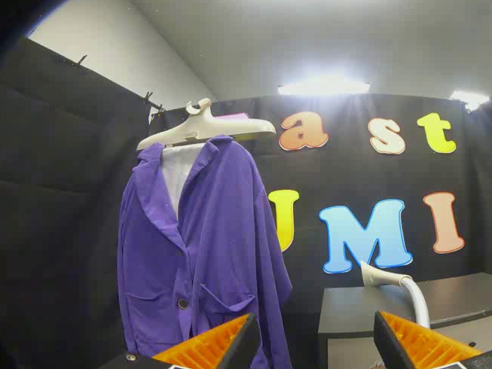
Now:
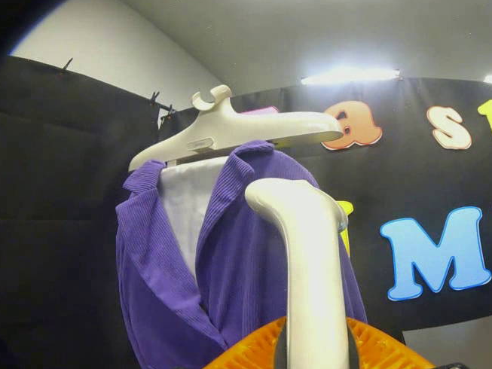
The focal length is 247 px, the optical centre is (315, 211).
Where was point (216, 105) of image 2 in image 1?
[201, 111]
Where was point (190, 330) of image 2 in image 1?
[167, 243]
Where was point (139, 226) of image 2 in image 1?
[147, 180]
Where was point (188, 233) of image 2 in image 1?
[176, 187]
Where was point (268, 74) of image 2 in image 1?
[247, 83]
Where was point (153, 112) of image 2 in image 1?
[145, 109]
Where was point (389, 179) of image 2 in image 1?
[330, 175]
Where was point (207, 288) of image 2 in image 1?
[183, 220]
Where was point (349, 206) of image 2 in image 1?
[295, 195]
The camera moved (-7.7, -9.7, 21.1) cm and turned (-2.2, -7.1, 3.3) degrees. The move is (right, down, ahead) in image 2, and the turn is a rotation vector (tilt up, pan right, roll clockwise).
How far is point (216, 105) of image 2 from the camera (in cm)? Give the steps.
Match in image 1: (201, 111)
Lens distortion: too large to triangulate
Depth by eye ≈ 35.0 cm
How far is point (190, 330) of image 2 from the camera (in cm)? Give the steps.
Match in image 1: (167, 243)
Lens distortion: too large to triangulate
Depth by eye ≈ 25.0 cm
